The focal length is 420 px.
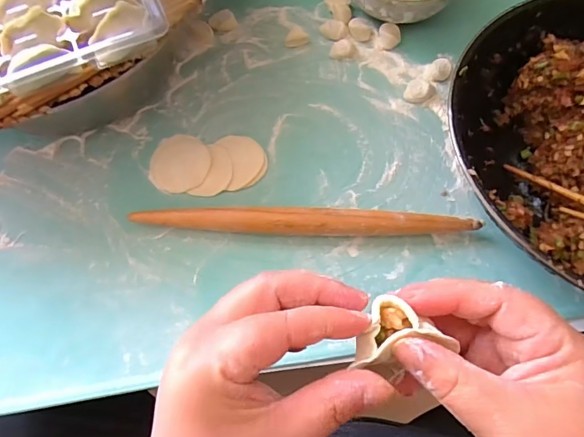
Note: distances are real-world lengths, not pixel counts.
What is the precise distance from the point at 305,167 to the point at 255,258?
11.0 centimetres

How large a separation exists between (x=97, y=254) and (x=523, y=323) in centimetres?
36.7

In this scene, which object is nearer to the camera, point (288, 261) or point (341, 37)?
point (288, 261)

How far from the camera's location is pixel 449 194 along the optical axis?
0.415 meters

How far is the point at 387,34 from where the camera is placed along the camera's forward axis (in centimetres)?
48.8

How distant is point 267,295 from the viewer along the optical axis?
0.183 m

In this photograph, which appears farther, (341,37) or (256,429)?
(341,37)

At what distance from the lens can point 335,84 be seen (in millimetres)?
474

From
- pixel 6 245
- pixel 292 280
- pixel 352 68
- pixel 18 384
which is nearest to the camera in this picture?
pixel 292 280

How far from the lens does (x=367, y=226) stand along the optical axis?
1.255 feet

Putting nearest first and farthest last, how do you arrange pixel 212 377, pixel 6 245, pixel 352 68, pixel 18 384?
pixel 212 377 → pixel 18 384 → pixel 6 245 → pixel 352 68

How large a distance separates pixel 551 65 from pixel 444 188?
0.477 feet

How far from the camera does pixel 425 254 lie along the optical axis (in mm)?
394

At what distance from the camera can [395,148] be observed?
0.440m

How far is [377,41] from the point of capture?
0.492 m

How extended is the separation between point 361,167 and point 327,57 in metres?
0.149

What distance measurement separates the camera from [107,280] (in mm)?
394

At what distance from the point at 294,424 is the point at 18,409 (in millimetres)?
321

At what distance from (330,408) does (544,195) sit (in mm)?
350

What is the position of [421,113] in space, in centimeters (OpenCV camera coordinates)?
(13.9, -11.3, 45.3)

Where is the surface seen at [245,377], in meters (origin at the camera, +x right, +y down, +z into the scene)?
(-0.017, 0.060, 0.157)

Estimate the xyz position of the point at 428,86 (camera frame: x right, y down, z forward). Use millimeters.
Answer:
(147, -142, 452)

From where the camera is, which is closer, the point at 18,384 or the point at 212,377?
the point at 212,377
